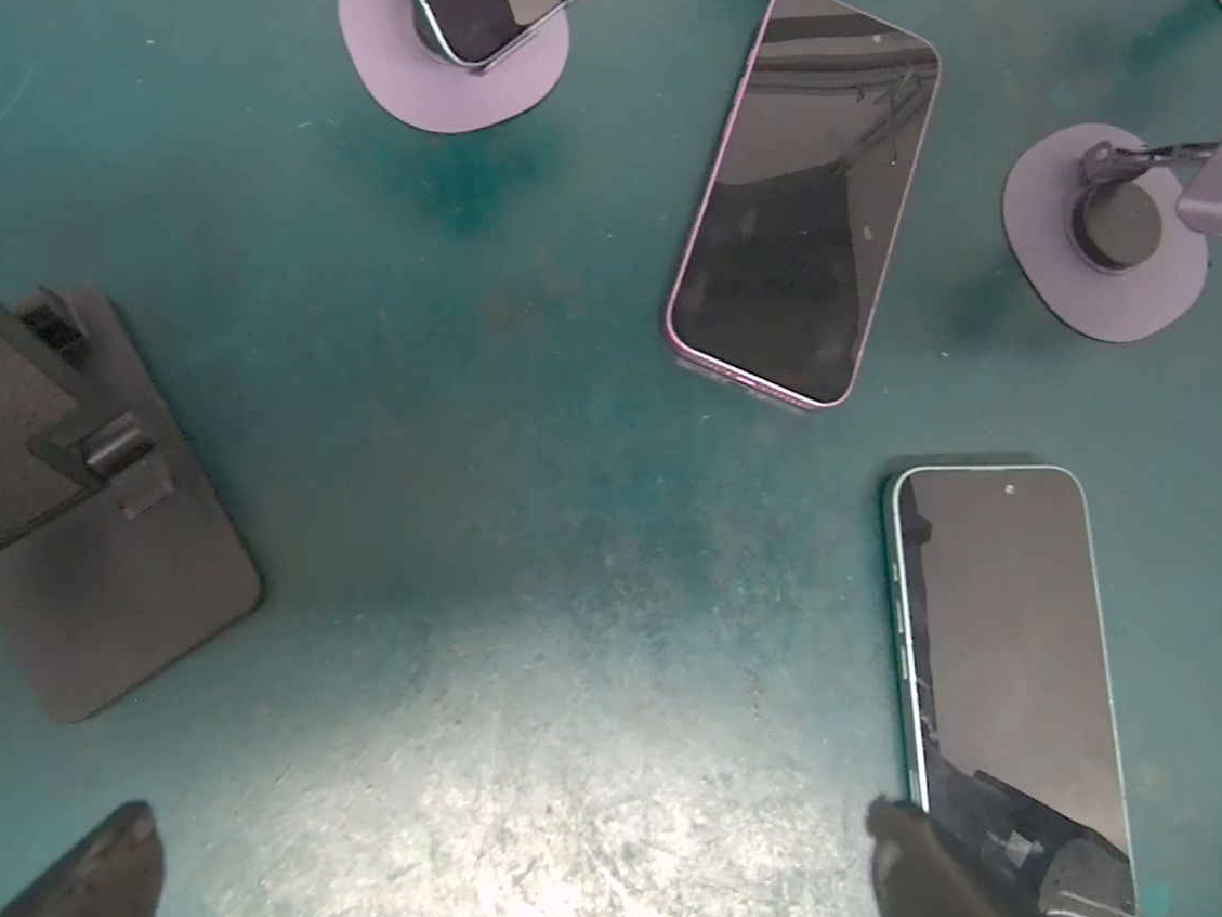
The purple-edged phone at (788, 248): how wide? Looks like 0.073 meters.
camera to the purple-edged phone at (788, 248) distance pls Around 0.268 meters.
